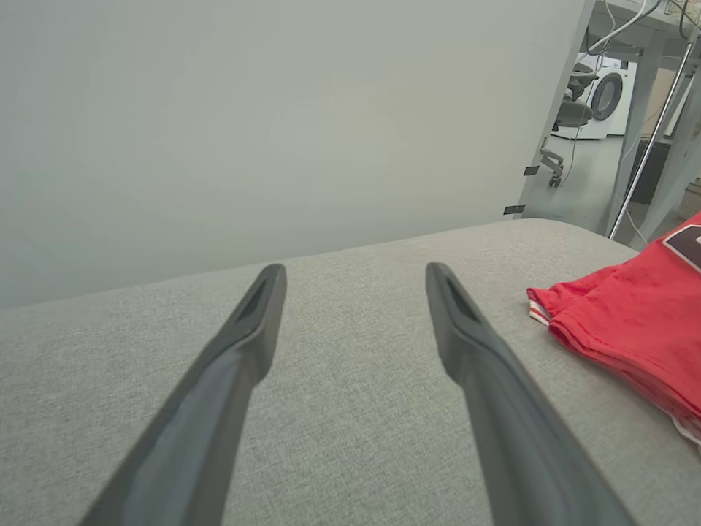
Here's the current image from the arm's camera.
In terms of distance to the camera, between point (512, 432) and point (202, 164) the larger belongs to point (202, 164).
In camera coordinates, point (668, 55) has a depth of 64.0 cm.
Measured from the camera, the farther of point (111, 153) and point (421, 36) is point (421, 36).
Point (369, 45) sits 51.8 cm from the camera.
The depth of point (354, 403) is 23.1 cm.
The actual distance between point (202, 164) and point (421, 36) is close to 38.9 cm.
